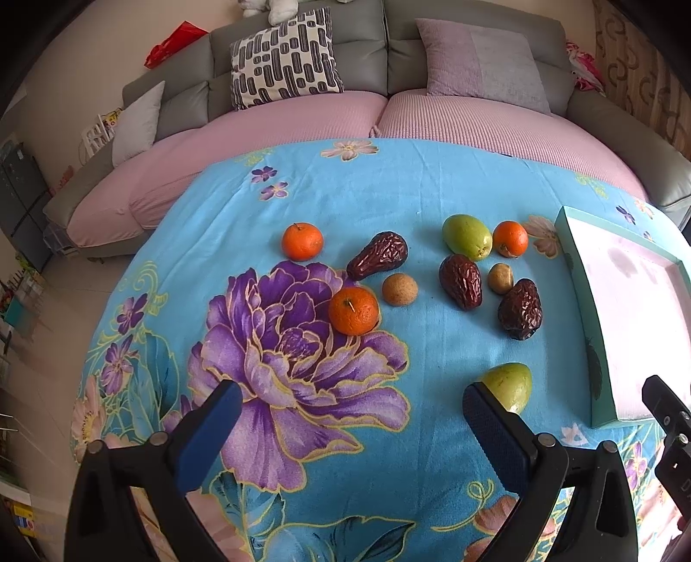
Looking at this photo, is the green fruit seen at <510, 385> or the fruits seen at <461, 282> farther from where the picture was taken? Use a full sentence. As for the green fruit seen at <510, 385> and the fruits seen at <461, 282>, the farther away is the fruits.
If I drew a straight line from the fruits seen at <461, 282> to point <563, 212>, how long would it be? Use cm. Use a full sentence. Point <563, 212> lies at a distance from the fruits seen at <461, 282> of about 17.3 centimeters.
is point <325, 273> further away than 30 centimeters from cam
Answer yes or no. No.
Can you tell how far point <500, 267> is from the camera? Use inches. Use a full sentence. The range from the camera to point <500, 267> is 7.7 inches.
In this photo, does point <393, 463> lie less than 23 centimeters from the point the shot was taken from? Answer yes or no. Yes.
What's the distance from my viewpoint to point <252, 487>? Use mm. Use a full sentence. Point <252, 487> has a depth from the camera of 138 millimeters.
